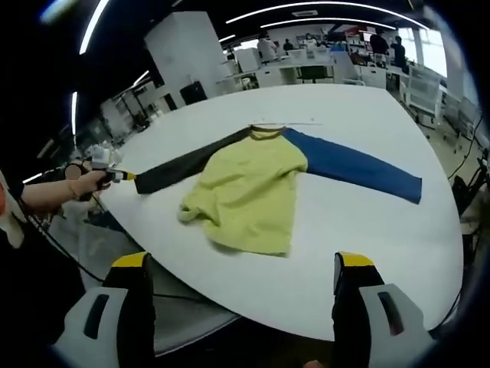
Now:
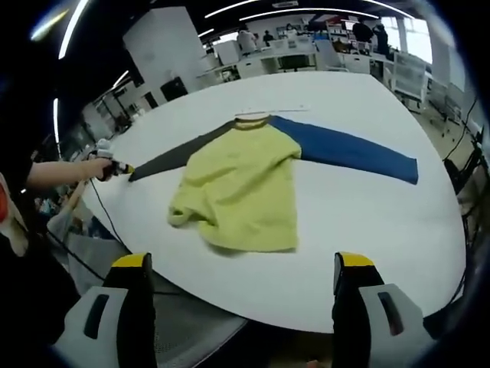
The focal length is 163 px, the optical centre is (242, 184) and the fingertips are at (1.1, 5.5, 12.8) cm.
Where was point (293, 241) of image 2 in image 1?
[286, 247]
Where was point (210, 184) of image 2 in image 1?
[220, 188]
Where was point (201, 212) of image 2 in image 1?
[208, 212]
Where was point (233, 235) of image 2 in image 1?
[233, 236]
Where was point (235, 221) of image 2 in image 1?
[237, 223]
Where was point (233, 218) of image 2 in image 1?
[236, 220]
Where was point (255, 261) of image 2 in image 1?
[252, 261]
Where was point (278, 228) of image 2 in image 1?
[275, 233]
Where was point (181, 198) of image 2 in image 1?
[192, 198]
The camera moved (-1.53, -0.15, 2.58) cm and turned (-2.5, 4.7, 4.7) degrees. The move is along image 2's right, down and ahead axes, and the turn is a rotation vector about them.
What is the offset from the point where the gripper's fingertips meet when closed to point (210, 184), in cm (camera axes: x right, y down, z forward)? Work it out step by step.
Match in image 1: (220, 188)
Lens distortion: small
Without the rotation = (220, 188) rotated by (2.5, -4.7, -4.7) degrees = (206, 183)
Parallax in x = 206 - 210 = -4 px, too small to triangulate
Depth: about 36.7 cm
Right of the camera = (x - centre x) * depth / focal length = (210 - 242) * 36.7 / 163 = -7.2 cm
Down from the camera = (y - centre y) * depth / focal length = (184 - 184) * 36.7 / 163 = 0.0 cm
From the fingertips = (right, down, depth) - fingertips = (-7.2, 0.0, 36.7) - (1.1, 5.5, 12.8) = (-8.3, -5.5, 23.9) cm
Would closing now pinch that exact spot? no
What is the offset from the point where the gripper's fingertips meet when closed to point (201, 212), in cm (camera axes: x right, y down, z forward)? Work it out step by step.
Match in image 1: (208, 212)
Lens distortion: small
Without the rotation = (208, 212) rotated by (2.5, -4.7, -4.7) degrees = (196, 208)
Parallax in x = 196 - 201 = -5 px, too small to triangulate
Depth: about 30.6 cm
Right of the camera: about -7.9 cm
Down from the camera: about 5.6 cm
From the fingertips = (right, down, depth) - fingertips = (-7.9, 5.6, 30.6) - (1.1, 5.5, 12.8) = (-9.0, 0.1, 17.8) cm
Would closing now pinch that exact spot? no
